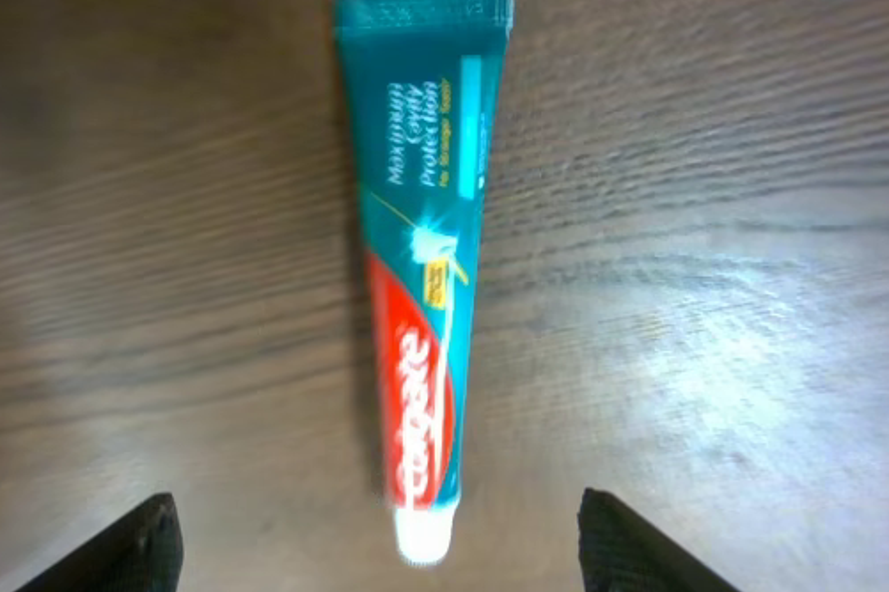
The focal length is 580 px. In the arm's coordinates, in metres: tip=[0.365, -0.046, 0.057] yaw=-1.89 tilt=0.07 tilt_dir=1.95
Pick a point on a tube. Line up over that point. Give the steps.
Tube: pixel (423, 280)
Where the gripper would land: (377, 367)
Error right in the image ≈ 0.009 m
Error up in the image ≈ 0.023 m
Image right, in the arm's axes = (cos(yaw), sin(yaw)) = (cos(-1.89), sin(-1.89)) = (-0.314, -0.949)
Image up, in the arm's axes = (-sin(yaw), cos(yaw)) = (0.949, -0.314)
Move = error right × image right + error up × image up = 0.009 × (-0.314, -0.949) + 0.023 × (0.949, -0.314) = (0.019, -0.016) m
New position = tip + move = (0.365, -0.046) + (0.019, -0.016) = (0.384, -0.062) m
Length of the move = √(0.019² + (-0.016)²) = 0.025 m
Already lined up (within 0.02 m)? 0.025 ≥ 0.02, so no
